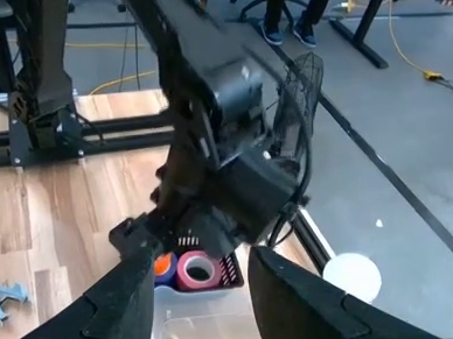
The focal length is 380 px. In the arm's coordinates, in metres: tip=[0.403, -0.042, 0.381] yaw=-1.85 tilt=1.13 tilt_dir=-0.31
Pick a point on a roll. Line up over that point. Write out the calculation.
Roll: at (199, 269)
Where the gripper would land: below the picture
Error right in the picture ≈ 0.048 m
Error up in the picture ≈ 0.236 m
Picture right, in the arm's axes = (cos(yaw), sin(yaw)) = (cos(-1.85), sin(-1.85)) = (-0.276, -0.961)
Picture up, in the arm's axes = (-sin(yaw), cos(yaw)) = (0.961, -0.276)
Move = error right · picture right + error up · picture up = 0.048 · (-0.276, -0.961) + 0.236 · (0.961, -0.276) = (0.214, -0.111) m
Target = tip + move = (0.403, -0.042) + (0.214, -0.111) = (0.617, -0.153) m
Length of the move = √(0.214² + (-0.111)²) = 0.241 m
Lined up before the move (within 0.02 m)? 0.241 ≥ 0.02, so no
